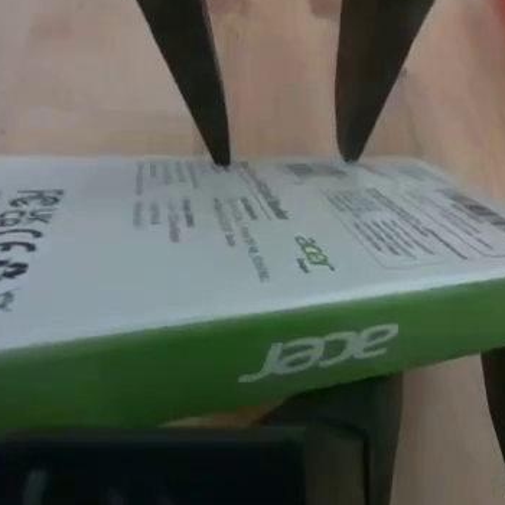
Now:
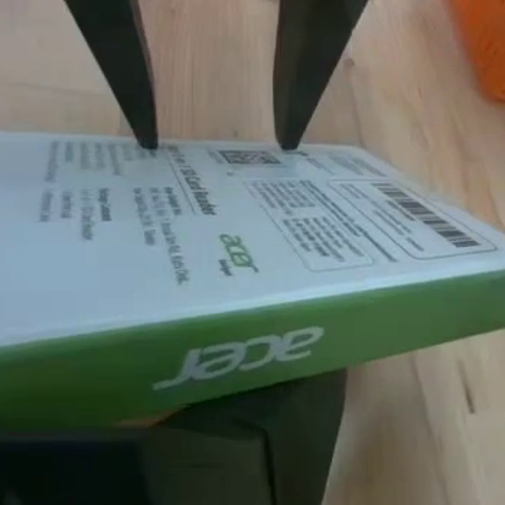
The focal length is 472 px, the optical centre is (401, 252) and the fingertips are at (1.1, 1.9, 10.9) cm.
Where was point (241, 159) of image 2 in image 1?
[308, 171]
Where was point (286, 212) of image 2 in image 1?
[355, 216]
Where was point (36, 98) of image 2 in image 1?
[122, 127]
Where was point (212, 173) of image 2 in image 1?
[282, 184]
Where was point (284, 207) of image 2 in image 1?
[353, 211]
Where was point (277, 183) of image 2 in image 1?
[344, 191]
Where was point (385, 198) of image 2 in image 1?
[451, 202]
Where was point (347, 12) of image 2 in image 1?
[407, 24]
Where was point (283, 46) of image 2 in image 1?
[344, 61]
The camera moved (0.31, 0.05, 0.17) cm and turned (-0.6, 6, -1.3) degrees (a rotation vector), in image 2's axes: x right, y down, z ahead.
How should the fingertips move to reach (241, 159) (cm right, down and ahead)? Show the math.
Same point in image 1: (308, 171)
Lens distortion: small, but the shift is too small to rely on once the turn is undone
Estimated depth ≈ 11.3 cm
Right of the camera = (x - centre x) · depth / focal length = (241 - 401) · 11.3 / 472 = -3.8 cm
Down from the camera = (y - centre y) · depth / focal length = (159 - 252) · 11.3 / 472 = -2.2 cm
From the fingertips = (right, down, depth) - fingertips = (-3.8, -2.2, 11.3) - (1.1, 1.9, 10.9) = (-4.9, -4.1, 0.4) cm
Between the fingers? no
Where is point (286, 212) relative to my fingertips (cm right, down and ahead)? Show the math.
Same point in image 1: (355, 216)
Lens distortion: small
With the camera's turn undone = (355, 216) rotated by (0.6, -6, 1.3) degrees = (305, 209)
Shift in x = 305 - 286 = 19 px
Pixels from centre = 305 - 401 = -96 px
Depth = (focal length · move right - pixels from centre · move ahead) / shift = (472 · 0.31 - (-96) · 0.17) / 19 = (146.32 - (-16.32)) / 19 = 162.64 / 19 = 8.6 cm
Right of the camera = (x - centre x) · depth / focal length = (286 - 401) · 8.6 / 472 = -2.1 cm
Down from the camera = (y - centre y) · depth / focal length = (212 - 252) · 8.6 / 472 = -0.7 cm
From the fingertips = (right, down, depth) - fingertips = (-2.1, -0.7, 8.6) - (1.1, 1.9, 10.9) = (-3.2, -2.6, -2.3) cm
Between the fingers? no
